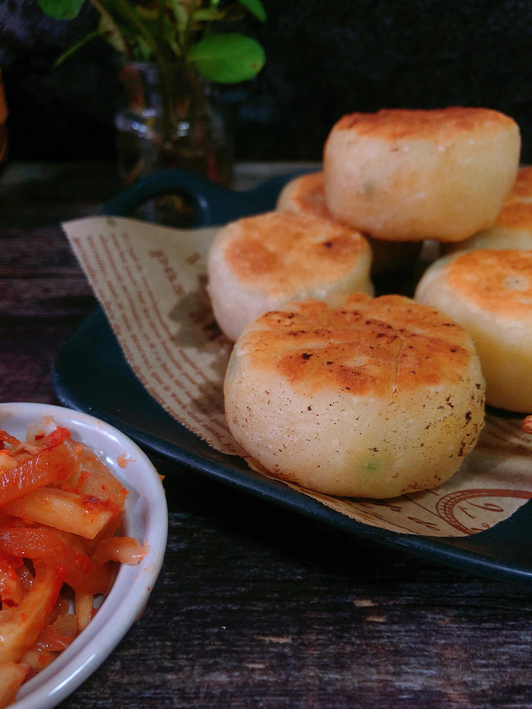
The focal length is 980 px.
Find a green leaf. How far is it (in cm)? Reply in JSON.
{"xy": [227, 58], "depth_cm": 57.1}
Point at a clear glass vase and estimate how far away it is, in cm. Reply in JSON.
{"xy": [171, 124], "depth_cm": 58.8}
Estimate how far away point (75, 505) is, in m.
0.34
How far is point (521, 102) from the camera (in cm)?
70.7
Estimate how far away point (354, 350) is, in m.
0.40
